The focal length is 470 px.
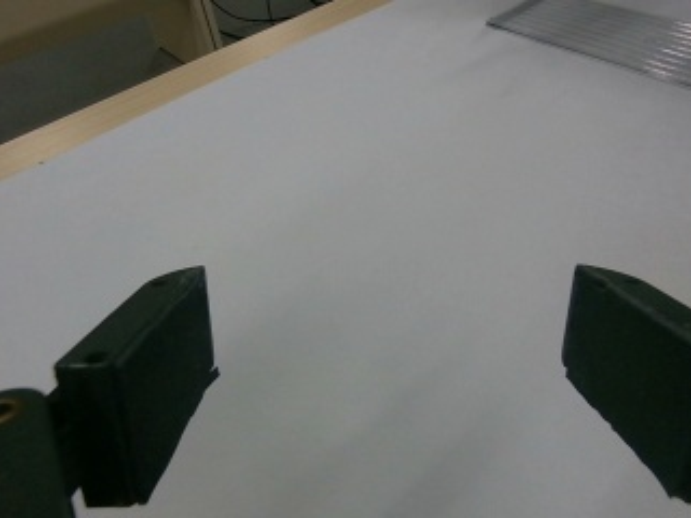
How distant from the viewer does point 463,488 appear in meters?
0.168

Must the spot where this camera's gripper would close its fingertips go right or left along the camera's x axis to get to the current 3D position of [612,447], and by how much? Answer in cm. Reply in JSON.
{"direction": "right", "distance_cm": 8.8}

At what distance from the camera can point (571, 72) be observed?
35.7 cm

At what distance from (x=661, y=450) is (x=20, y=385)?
0.245m

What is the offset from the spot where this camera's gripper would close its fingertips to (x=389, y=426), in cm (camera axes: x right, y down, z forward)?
(0.6, 6.0, 7.4)

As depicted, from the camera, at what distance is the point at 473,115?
32.7 cm

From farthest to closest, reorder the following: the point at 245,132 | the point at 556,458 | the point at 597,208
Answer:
1. the point at 245,132
2. the point at 597,208
3. the point at 556,458

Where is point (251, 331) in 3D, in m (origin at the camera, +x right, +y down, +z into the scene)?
(-0.044, 0.034, 0.222)

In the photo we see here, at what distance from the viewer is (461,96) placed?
34.5 centimetres

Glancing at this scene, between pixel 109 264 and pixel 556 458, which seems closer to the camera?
pixel 556 458

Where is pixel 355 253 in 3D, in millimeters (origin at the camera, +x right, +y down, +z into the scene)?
(5, -3, 249)

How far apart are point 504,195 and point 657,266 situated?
86 mm

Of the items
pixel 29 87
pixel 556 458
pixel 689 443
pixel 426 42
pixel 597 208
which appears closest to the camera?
pixel 689 443

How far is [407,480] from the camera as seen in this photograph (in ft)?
0.564

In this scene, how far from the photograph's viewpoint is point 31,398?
65 millimetres

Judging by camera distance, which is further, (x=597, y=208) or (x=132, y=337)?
(x=597, y=208)

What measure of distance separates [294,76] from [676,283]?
306 mm

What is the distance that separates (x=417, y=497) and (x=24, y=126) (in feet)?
6.894

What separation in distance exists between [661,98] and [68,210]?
0.408 metres

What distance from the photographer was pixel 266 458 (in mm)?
182

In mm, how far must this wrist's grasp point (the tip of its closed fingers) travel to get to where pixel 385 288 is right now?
120

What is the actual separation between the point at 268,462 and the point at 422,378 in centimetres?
7.0

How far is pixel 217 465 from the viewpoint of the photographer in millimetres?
182

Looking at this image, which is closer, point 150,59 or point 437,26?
point 437,26

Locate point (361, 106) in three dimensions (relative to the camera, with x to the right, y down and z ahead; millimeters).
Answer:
(12, -113, 345)

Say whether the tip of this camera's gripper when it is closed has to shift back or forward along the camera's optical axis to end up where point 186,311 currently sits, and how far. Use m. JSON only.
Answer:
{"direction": "back", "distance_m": 0.028}

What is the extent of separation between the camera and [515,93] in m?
0.342
